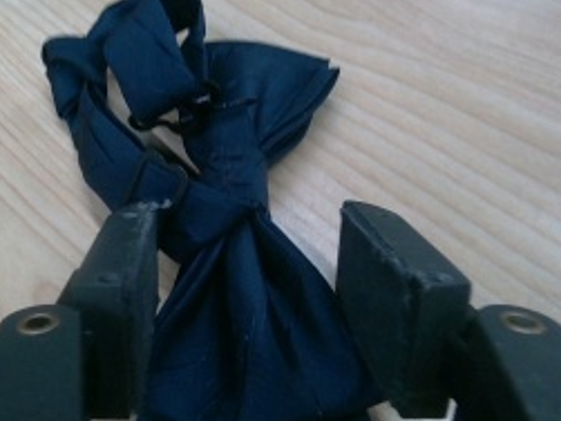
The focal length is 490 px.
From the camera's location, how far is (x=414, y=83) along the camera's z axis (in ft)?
0.489

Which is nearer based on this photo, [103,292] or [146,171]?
[103,292]

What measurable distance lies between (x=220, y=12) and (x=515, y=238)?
117 mm

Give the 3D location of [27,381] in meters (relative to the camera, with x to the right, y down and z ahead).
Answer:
(-0.028, 0.019, 0.051)

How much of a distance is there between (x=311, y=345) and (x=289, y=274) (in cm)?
1.4

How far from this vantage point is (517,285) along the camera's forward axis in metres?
0.114

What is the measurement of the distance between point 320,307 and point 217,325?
0.064ft

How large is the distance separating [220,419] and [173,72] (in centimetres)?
8.0

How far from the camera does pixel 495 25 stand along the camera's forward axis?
0.535ft

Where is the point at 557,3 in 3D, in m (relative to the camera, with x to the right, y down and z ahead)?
(0.087, -0.066, 0.168)

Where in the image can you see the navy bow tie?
(231,319)

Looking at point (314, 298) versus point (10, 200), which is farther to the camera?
point (10, 200)

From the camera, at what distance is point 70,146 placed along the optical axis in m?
0.135

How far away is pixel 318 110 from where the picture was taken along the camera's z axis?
0.138 metres

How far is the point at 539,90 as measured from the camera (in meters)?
0.147

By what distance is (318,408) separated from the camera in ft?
0.271

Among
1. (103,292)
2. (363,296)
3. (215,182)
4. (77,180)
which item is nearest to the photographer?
(103,292)

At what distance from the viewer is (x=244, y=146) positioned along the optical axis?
11.2 cm
